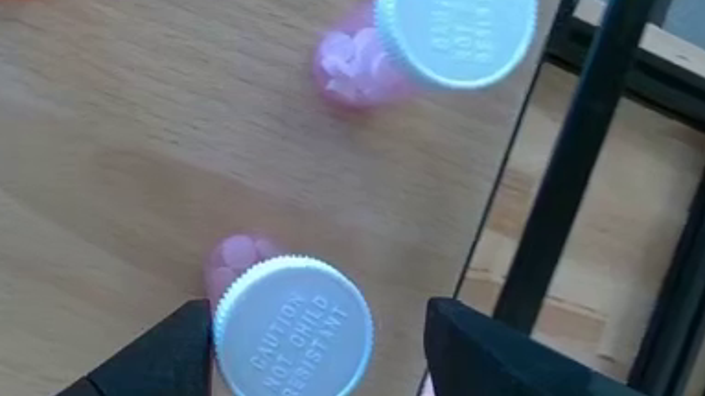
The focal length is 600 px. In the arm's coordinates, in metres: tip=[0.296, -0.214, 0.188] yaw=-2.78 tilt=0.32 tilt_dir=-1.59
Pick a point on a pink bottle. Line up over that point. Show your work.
Pink bottle: at (291, 336)
Where the gripper would land: (331, 320)
Offset right in the image ≈ -0.009 m
Offset up in the image ≈ 0.000 m
Image right, in the arm's axes = (cos(yaw), sin(yaw)) = (cos(-2.78), sin(-2.78)) = (-0.935, -0.354)
Image up, in the arm's axes = (-sin(yaw), cos(yaw)) = (0.354, -0.935)
Move = offset right · image right + offset up · image up = -0.009 · (-0.935, -0.354) + 0.000 · (0.354, -0.935) = (0.008, 0.003) m
New position = tip + move = (0.296, -0.214) + (0.008, 0.003) = (0.304, -0.211) m
Distance to move = √(0.008² + 0.003²) = 0.009 m
Already lined up (within 0.02 m)? 0.009 < 0.02, so yes
